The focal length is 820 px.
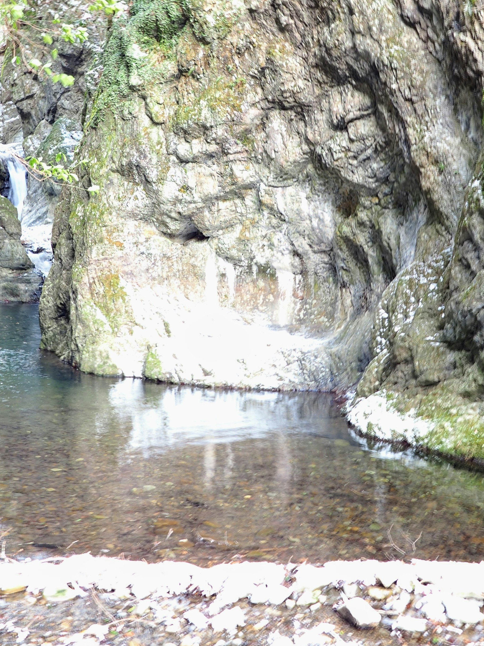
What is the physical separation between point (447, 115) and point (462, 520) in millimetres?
5755

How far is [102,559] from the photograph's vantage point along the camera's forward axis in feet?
16.8

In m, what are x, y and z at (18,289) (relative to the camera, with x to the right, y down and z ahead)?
(-6.69, -0.98, 24.27)

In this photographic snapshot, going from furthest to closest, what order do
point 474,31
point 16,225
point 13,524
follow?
1. point 16,225
2. point 474,31
3. point 13,524

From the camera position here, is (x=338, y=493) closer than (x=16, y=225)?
Yes

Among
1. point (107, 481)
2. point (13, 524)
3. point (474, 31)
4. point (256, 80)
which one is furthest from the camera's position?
point (256, 80)

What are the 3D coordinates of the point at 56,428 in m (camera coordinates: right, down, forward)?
(-2.17, 1.21, 9.67)

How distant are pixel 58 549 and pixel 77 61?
27.1m

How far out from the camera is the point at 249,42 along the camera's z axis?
12374 mm

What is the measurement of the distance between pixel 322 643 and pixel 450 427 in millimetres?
5077

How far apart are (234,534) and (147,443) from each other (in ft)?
10.0

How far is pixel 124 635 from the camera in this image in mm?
4189

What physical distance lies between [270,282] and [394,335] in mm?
3346

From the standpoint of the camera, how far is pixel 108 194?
43.8 ft

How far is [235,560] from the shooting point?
5652 mm

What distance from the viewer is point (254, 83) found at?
12486 mm

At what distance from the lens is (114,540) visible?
6066 mm

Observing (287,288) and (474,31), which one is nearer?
(474,31)

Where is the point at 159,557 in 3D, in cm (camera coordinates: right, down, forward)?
(-57, 156, 577)

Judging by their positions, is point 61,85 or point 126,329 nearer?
point 126,329

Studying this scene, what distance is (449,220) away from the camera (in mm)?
10365

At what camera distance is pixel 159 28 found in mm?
13097

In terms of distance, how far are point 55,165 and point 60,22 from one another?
6.57ft
